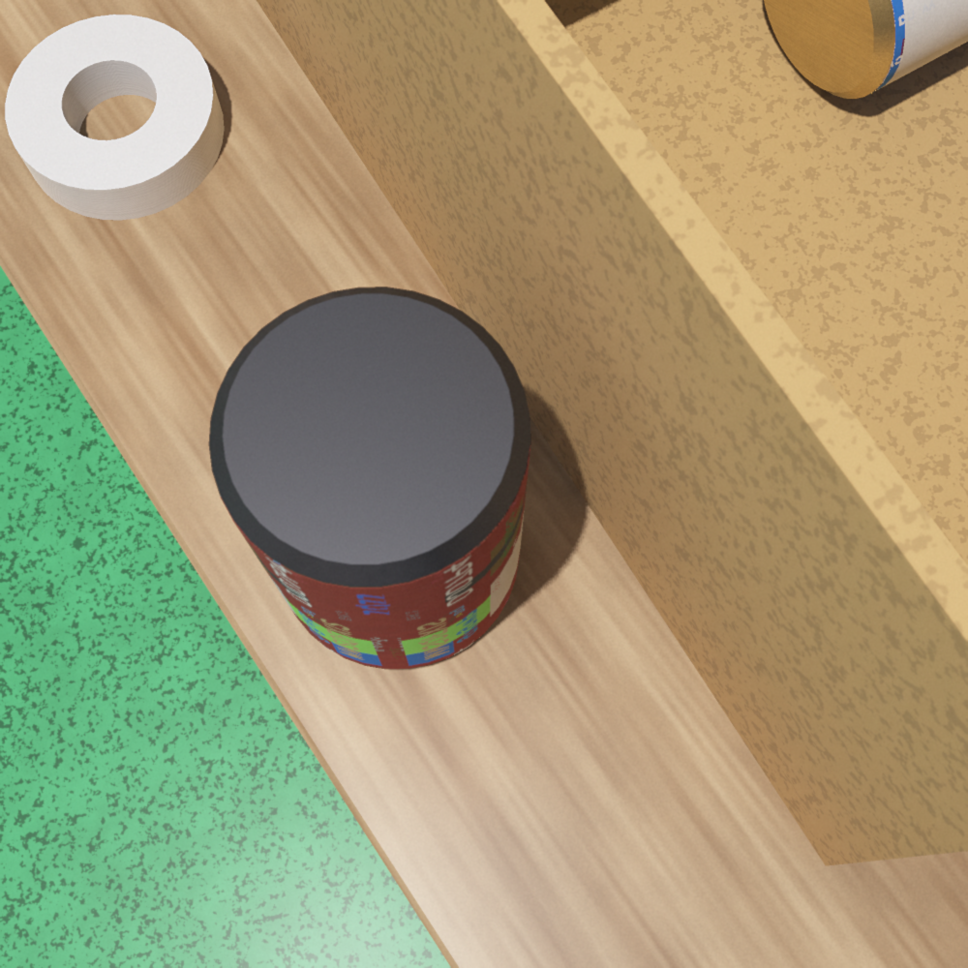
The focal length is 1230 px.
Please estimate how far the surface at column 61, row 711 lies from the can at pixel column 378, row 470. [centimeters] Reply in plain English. It's about 94.9 centimeters.
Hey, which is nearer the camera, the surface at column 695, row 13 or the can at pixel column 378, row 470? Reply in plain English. The can at pixel column 378, row 470 is nearer the lens.
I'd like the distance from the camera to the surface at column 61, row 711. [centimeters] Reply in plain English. I'd say 112.7 centimeters.
